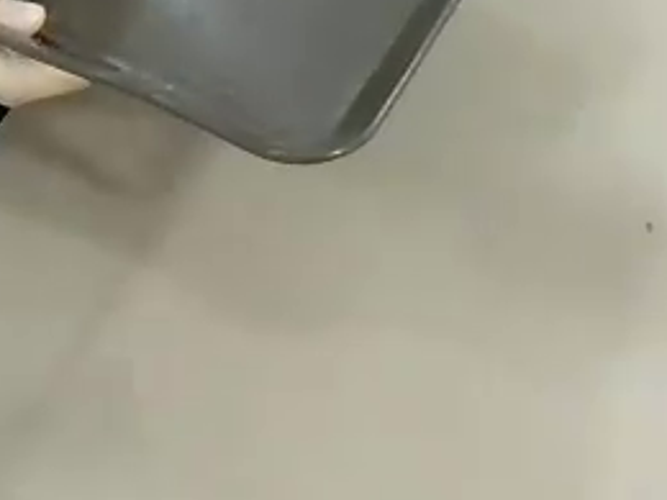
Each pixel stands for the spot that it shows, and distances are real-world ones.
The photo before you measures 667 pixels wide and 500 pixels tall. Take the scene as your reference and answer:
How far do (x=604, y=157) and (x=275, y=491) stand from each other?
32.1 cm

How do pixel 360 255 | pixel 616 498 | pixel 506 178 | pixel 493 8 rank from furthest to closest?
pixel 493 8, pixel 506 178, pixel 360 255, pixel 616 498

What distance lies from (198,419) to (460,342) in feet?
0.52

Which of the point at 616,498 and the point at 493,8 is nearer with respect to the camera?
the point at 616,498

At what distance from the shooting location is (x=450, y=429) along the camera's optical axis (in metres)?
0.51

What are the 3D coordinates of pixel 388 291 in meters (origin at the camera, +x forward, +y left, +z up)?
(0.547, -0.032, -0.024)

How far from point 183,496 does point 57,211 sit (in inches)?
7.35

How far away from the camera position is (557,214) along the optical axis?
1.937ft

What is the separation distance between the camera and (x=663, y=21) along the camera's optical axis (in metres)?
0.69

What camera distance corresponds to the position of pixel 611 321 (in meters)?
0.56

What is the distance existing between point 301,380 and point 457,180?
171mm

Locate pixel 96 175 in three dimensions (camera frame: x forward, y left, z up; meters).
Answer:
(0.555, 0.146, 0.046)

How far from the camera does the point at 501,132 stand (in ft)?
2.01

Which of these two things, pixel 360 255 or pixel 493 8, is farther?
pixel 493 8

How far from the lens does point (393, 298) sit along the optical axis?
21.46 inches

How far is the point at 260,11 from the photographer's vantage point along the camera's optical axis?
408 mm

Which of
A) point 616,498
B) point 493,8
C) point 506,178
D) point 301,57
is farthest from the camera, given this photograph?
point 493,8

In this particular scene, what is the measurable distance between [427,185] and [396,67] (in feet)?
0.68

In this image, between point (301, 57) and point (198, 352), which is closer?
point (301, 57)

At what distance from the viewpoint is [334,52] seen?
0.40 meters

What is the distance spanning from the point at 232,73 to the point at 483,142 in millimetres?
259

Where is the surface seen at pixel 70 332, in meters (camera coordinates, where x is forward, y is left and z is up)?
(0.508, 0.149, -0.045)

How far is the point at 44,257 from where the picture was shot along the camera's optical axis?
20.70 inches
